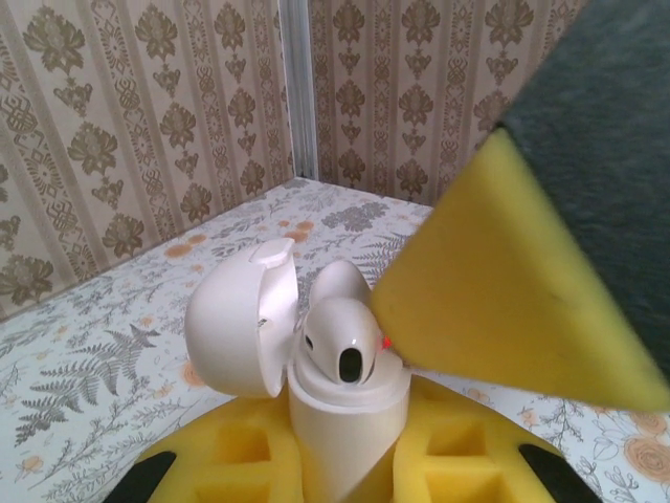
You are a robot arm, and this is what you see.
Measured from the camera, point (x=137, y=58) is 58.2 centimeters away.
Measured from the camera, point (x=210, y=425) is 6.8 centimeters away.
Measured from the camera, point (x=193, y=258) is 60.9 centimeters away.
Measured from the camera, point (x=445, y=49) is 66.1 centimeters away.
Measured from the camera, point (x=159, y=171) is 65.8 centimeters away.
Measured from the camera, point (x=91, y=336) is 46.8 centimeters away.
